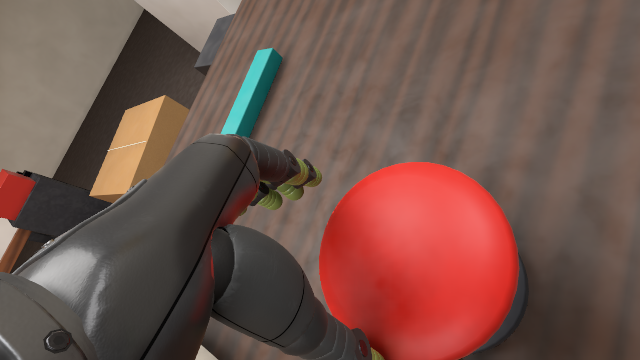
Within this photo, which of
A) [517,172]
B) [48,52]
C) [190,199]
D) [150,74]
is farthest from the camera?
[48,52]

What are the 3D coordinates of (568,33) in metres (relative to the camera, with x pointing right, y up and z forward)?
(0.199, 0.117, 0.263)

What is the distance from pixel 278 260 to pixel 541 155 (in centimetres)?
22.8

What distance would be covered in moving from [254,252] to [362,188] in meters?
0.10

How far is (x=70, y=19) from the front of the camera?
366.2 centimetres

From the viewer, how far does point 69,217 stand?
1887 mm

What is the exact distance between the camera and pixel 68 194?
1.87m

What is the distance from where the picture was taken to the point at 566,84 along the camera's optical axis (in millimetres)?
250

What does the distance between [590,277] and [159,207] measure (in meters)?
0.24

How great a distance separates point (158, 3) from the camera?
2069 millimetres

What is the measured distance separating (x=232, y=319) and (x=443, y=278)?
96 mm

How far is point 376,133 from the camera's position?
0.34 metres

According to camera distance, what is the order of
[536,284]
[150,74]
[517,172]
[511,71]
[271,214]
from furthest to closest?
[150,74]
[271,214]
[511,71]
[517,172]
[536,284]

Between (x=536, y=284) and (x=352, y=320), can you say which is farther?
(x=536, y=284)

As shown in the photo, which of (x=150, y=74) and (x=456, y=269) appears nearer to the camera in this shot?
(x=456, y=269)

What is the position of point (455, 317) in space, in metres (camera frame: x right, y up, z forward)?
(0.058, -0.059, 0.140)

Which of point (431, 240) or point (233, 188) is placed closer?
point (233, 188)

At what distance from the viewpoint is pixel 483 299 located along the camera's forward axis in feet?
0.46

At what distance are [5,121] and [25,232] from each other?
2.44 meters

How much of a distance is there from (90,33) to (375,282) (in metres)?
4.86

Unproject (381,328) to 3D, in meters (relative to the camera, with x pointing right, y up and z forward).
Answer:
(0.029, -0.070, 0.155)

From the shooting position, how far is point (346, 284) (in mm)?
174

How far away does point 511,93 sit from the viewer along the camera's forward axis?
27.1 cm
